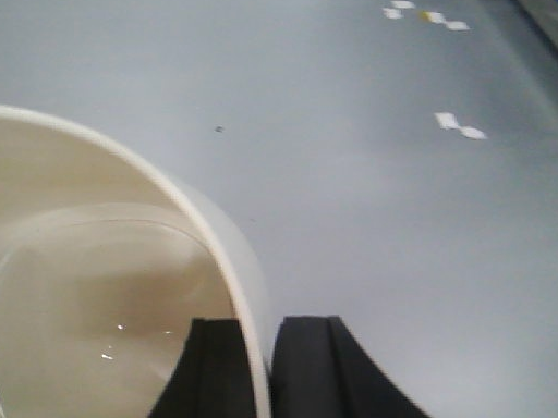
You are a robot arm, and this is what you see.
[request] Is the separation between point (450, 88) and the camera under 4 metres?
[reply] yep
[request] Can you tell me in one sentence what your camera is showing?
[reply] I can see part of a round, cream-coloured container on the left, black gripper fingers at the bottom, and a smooth grey surface with a few small pale pieces near the top right.
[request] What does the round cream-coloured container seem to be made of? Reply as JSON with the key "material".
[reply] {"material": "plastic"}
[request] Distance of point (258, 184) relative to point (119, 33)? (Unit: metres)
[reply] approximately 0.84 metres
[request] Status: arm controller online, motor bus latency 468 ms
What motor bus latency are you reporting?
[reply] My motor bus latency is 468 ms.
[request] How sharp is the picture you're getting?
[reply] Rather soft and slightly blurry.
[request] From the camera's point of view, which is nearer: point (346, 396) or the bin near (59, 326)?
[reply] point (346, 396)
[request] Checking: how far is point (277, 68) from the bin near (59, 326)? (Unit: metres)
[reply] approximately 1.68 metres
